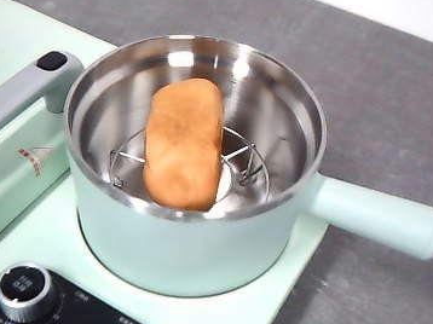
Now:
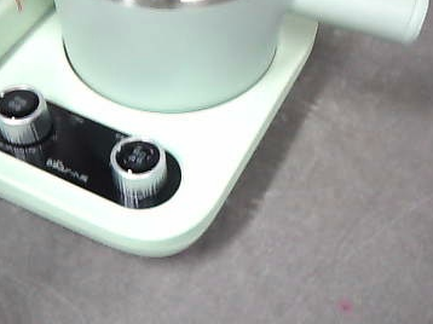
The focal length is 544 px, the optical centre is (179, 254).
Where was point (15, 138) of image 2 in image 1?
[15, 316]
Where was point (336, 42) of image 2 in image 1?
hidden
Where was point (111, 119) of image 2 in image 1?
[117, 298]
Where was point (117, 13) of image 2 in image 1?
[134, 217]
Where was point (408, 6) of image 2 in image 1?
[428, 227]
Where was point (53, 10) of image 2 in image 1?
[72, 171]
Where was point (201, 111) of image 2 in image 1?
[210, 298]
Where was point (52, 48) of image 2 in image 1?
[65, 214]
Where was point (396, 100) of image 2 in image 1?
[408, 283]
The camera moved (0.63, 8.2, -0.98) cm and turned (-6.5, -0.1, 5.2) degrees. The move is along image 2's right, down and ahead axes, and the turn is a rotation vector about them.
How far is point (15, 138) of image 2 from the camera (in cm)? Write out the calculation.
Same point in image 1: (15, 316)
Lens distortion: small
Without the rotation = (15, 316) rotated by (6.5, 0.1, -5.2) degrees = (21, 268)
Shift in y = 268 - 138 = 130 px
Pixels from centre = 268 - 254 = 14 px
Depth = (focal length * move down - pixels from centre * move ahead) / shift = (544 * 8.2 - 14 * (-0.98)) / 130 = (4460.8 - (-13.72)) / 130 = 4474.52 / 130 = 34.4 cm
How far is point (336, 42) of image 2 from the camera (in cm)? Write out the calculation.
Same point in image 1: hidden, so can't triangulate
Depth ≈ 48.2 cm
